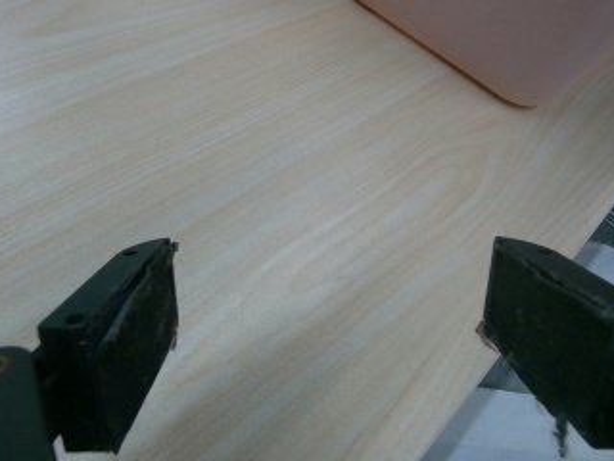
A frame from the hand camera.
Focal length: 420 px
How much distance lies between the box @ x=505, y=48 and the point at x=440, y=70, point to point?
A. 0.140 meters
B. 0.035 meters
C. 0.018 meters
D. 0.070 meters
B. 0.035 meters

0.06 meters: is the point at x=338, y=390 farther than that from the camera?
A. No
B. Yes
B. Yes

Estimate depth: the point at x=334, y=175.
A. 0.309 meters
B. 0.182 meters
B. 0.182 meters

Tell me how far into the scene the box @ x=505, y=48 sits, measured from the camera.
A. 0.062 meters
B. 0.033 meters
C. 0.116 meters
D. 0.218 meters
D. 0.218 meters

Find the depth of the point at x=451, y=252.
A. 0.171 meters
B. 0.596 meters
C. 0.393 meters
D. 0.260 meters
A. 0.171 meters

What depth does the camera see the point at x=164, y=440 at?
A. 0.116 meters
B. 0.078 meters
A. 0.116 meters

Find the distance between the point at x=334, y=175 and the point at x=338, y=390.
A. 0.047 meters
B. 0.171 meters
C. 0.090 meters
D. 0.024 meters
C. 0.090 meters

